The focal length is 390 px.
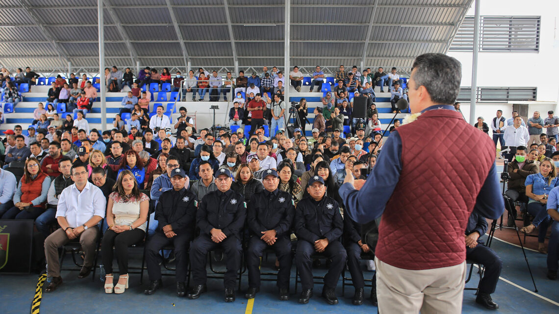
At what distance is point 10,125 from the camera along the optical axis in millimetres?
14844

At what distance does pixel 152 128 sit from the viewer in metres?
11.8

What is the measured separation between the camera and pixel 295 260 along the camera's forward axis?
13.9 ft

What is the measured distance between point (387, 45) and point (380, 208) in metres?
16.9

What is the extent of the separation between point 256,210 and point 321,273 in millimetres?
1184

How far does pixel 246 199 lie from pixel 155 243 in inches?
51.1

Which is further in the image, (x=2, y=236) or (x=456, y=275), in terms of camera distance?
(x=2, y=236)

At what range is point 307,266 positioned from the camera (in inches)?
163

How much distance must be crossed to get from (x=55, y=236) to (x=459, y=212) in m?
4.45

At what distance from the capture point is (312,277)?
4.20m

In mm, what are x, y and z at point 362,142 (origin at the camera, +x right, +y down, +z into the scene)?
(1917, -330, 9125)

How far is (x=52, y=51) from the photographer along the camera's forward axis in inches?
717

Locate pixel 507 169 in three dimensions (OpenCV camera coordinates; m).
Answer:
(4.46, 0.25, 7.68)

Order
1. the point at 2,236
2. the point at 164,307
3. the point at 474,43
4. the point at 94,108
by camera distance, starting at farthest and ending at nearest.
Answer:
the point at 94,108, the point at 474,43, the point at 2,236, the point at 164,307

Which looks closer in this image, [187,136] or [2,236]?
[2,236]

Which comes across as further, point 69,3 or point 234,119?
point 69,3

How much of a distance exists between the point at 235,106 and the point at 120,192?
27.4 feet

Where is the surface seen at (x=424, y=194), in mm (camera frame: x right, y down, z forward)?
(552, 142, 1498)

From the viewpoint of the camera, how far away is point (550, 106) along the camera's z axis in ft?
65.7

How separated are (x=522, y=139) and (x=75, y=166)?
36.7ft

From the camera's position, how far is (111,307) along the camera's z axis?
392 centimetres

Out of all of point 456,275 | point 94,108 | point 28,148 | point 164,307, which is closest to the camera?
point 456,275

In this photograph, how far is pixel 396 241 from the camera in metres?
1.57
